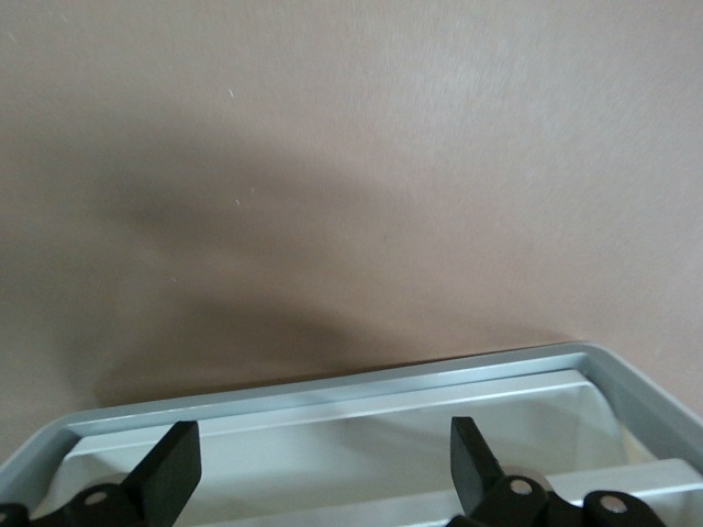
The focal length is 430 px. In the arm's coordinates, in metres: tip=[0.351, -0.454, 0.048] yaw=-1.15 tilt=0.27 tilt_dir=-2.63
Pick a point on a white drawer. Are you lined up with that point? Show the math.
White drawer: pixel (330, 387)
Where the gripper would land: (331, 351)
Gap right in the image ≈ 0.000 m
Gap up in the image ≈ -0.011 m
Image right, in the arm's axes = (cos(yaw), sin(yaw)) = (cos(-1.15), sin(-1.15)) = (0.408, -0.913)
Image up, in the arm's axes = (-sin(yaw), cos(yaw)) = (0.913, 0.408)
Move = gap right × image right + gap up × image up = 0.000 × (0.408, -0.913) + (-0.011) × (0.913, 0.408) = (-0.010, -0.004) m
Target = tip + move = (0.351, -0.454) + (-0.010, -0.004) = (0.341, -0.458) m
Distance to move = √((-0.010)² + (-0.004)²) = 0.011 m
Lined up (within 0.02 m)? 0.011 < 0.02, so yes
